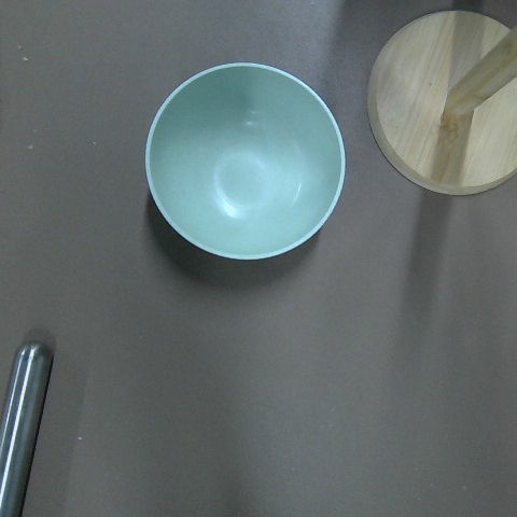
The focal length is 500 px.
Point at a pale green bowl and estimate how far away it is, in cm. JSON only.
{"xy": [247, 162], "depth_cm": 38.3}
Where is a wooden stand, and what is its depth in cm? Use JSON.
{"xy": [457, 86], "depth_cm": 38.0}
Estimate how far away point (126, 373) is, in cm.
37.7
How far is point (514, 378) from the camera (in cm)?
40.8
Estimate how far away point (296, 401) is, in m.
0.389
